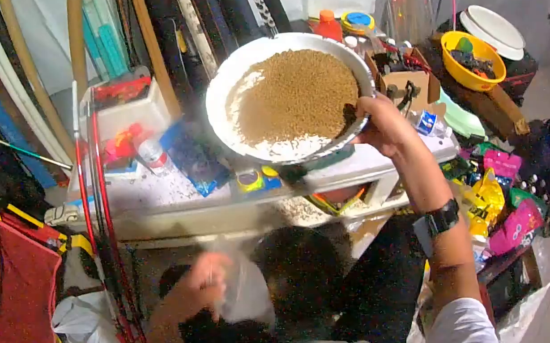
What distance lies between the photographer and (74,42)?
76.8 cm

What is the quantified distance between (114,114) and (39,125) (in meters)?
0.614

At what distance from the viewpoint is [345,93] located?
1.344ft

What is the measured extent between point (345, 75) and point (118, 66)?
88.8cm

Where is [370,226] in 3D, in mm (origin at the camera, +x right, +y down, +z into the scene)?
(393, 225, 1059)

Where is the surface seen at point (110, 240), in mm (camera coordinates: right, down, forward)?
(-484, 221, 699)

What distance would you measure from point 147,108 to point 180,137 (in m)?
0.132

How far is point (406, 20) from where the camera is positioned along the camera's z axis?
98.0cm

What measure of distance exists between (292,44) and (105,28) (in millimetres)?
791

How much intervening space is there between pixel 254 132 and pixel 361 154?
1.353 ft

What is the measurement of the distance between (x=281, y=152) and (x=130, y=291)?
0.689m

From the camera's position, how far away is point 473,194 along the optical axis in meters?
0.896

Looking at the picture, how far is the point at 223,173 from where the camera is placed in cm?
73.3

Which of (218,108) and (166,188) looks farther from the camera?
(166,188)

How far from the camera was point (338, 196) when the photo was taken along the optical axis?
3.019 feet

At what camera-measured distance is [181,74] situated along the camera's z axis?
2.479 feet

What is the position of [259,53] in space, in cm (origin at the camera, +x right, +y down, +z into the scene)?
(-2.5, -21.8, 47.5)

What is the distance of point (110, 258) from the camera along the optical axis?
0.712 m

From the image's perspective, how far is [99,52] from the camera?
0.867 metres

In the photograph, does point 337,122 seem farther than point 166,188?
No
